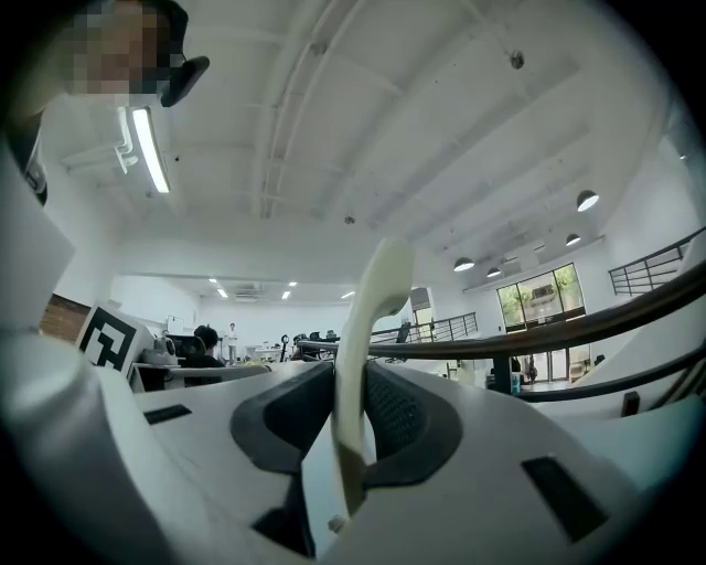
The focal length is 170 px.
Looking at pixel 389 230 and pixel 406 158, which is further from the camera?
pixel 389 230

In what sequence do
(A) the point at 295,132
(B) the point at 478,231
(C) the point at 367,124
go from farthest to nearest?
(B) the point at 478,231
(C) the point at 367,124
(A) the point at 295,132

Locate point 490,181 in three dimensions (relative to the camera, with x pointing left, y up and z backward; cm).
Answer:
(-304.0, 217.8, -276.4)

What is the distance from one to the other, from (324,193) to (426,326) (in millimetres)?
4907

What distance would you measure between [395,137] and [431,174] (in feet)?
3.638

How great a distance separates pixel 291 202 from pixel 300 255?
1.131 meters

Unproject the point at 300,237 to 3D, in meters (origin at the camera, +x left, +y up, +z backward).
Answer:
(1.175, 0.932, -3.566)

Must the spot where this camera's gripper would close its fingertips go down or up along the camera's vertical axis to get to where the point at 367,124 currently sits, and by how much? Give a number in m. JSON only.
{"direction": "up", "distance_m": 2.353}

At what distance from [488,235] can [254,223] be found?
6551 millimetres

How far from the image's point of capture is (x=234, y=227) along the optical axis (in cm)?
294.1

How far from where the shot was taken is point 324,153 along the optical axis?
2335mm

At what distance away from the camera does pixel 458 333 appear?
5.527 m

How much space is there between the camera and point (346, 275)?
394.2cm

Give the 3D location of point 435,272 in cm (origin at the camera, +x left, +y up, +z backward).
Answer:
(-286.3, 26.4, -548.6)

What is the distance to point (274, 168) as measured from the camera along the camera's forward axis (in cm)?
223.8

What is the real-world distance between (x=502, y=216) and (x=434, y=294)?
10.642ft

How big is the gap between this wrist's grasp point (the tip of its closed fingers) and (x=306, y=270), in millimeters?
3525

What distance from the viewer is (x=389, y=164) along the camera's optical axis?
105.79 inches

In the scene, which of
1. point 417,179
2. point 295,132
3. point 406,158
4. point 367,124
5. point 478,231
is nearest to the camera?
point 295,132

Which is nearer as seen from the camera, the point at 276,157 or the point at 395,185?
the point at 276,157

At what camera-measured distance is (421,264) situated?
5.284 meters

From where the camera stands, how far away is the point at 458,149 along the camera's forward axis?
7.513 ft

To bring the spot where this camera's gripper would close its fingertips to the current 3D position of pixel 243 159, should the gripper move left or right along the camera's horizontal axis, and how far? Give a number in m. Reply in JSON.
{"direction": "left", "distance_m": 1.729}

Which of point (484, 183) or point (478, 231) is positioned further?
point (478, 231)

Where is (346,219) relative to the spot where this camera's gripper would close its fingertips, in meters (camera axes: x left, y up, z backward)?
(0.106, 1.127, -2.749)

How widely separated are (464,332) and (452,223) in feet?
14.082

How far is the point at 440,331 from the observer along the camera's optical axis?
522.7cm
